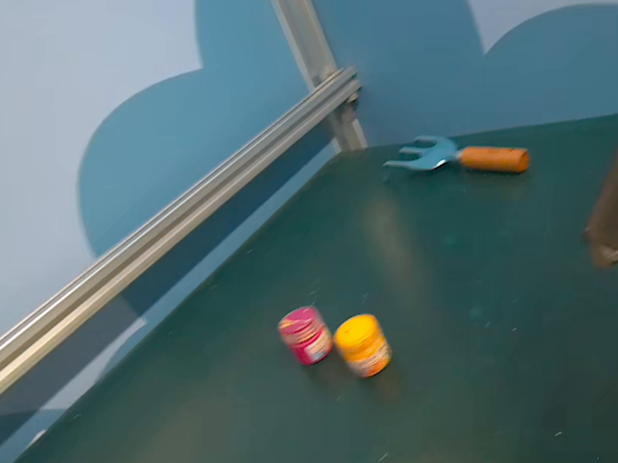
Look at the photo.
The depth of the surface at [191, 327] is 22 inches.
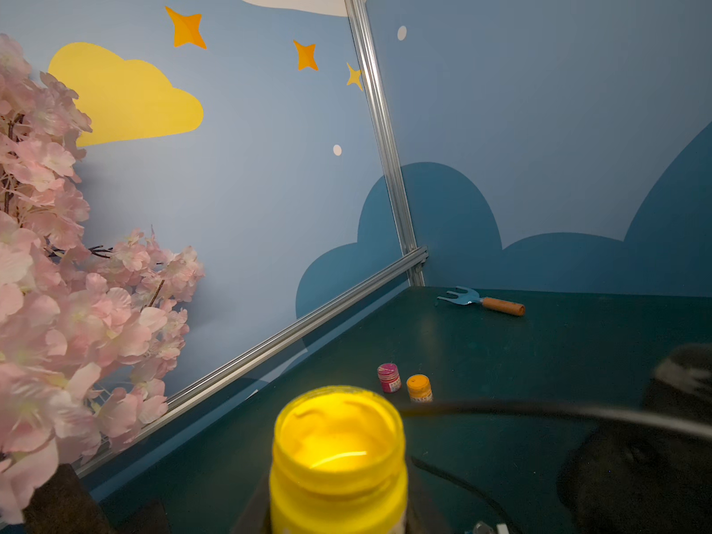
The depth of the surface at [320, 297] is 27 inches.
